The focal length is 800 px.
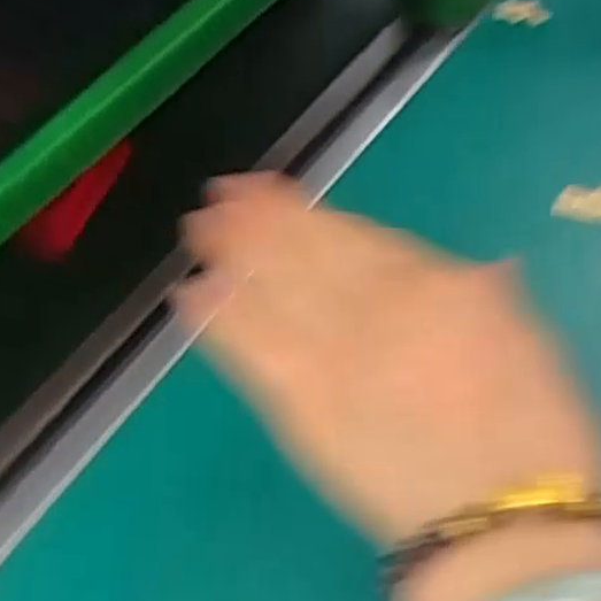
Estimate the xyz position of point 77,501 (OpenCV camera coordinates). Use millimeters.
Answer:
(-78, 73, 294)

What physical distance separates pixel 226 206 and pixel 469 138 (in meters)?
0.196

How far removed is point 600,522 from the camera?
0.532ft

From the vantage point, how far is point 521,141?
0.433 m

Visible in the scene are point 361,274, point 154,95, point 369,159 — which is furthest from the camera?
point 369,159

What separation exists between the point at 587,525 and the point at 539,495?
0.013 meters

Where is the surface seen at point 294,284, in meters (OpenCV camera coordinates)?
(-0.001, -0.004, 0.250)

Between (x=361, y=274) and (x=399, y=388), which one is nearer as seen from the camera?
(x=399, y=388)

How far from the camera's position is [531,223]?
43.3 centimetres

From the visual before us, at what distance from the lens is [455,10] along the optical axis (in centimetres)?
46.2

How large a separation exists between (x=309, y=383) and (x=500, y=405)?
5.7 cm

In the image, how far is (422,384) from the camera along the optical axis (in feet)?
0.662

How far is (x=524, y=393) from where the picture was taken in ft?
0.625

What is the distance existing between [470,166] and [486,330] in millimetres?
241

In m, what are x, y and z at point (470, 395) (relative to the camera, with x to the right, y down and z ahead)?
(0.042, 0.023, 0.194)

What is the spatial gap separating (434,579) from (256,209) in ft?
0.483

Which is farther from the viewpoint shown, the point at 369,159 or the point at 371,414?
the point at 369,159

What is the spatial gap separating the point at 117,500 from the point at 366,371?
12.6 centimetres

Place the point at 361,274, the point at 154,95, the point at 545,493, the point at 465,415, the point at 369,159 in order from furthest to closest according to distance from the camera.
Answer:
the point at 369,159 → the point at 154,95 → the point at 361,274 → the point at 465,415 → the point at 545,493

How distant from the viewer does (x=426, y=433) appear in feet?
0.632

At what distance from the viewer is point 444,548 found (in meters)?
0.170

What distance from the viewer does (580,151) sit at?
1.426 feet
